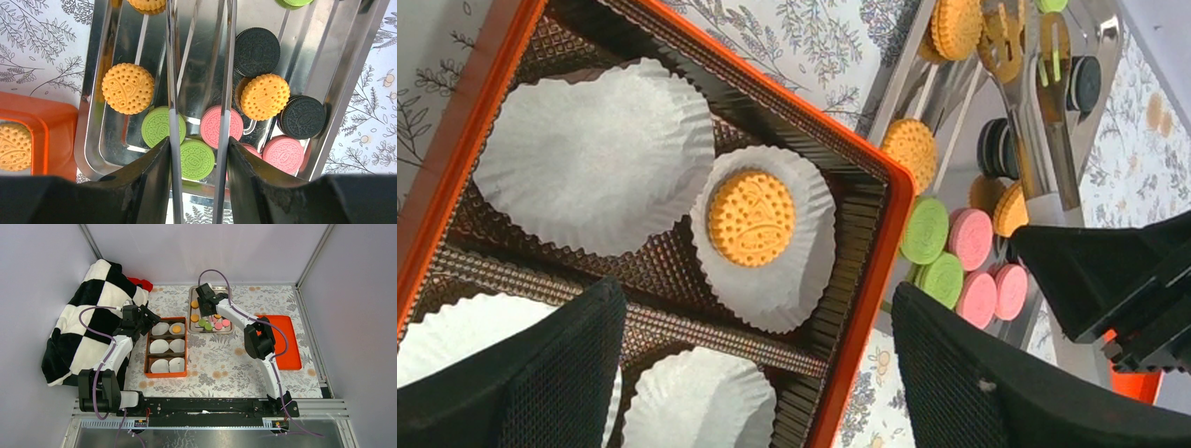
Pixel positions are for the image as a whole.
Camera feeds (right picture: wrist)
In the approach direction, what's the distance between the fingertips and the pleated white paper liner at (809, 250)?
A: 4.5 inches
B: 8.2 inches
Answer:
A
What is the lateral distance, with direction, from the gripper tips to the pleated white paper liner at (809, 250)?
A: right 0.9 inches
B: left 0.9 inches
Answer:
A
